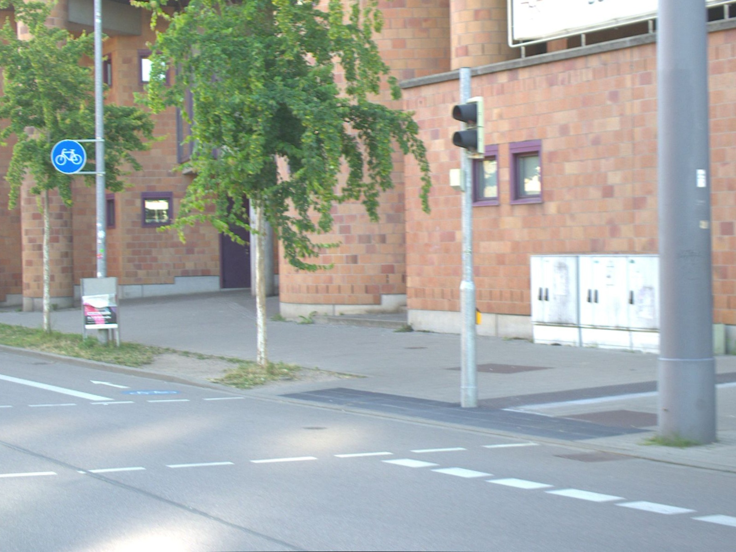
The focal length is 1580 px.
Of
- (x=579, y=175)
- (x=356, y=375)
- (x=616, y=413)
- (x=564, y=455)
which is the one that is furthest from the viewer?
(x=579, y=175)

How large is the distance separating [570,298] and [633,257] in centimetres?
125

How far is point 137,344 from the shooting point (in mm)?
30502

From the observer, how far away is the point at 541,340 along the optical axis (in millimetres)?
25631

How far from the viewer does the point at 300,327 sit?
109ft

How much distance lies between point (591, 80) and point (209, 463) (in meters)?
12.9

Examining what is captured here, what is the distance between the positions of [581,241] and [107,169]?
30.3ft

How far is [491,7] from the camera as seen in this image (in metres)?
27.3

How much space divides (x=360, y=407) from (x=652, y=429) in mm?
4169

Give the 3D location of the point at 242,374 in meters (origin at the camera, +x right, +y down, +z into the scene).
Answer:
(-1.93, 1.50, 24.12)

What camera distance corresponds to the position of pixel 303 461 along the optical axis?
13.3m

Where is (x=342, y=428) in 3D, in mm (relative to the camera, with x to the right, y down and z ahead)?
(-262, 1562, 16199)

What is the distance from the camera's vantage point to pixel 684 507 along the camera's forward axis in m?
10.6

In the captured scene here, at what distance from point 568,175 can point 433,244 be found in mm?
4187

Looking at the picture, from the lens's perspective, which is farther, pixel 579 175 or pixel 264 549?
pixel 579 175

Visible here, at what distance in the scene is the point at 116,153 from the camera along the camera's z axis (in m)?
28.1

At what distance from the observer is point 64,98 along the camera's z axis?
94.1 feet

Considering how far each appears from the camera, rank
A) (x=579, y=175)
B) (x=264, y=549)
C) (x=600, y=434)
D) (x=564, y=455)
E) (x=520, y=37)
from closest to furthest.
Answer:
(x=264, y=549), (x=564, y=455), (x=600, y=434), (x=579, y=175), (x=520, y=37)

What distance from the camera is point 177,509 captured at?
416 inches

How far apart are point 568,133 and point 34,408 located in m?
10.1

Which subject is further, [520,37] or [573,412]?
[520,37]

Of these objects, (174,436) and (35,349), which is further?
(35,349)

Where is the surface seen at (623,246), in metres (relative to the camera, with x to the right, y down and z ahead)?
(3.84, -0.44, 23.77)
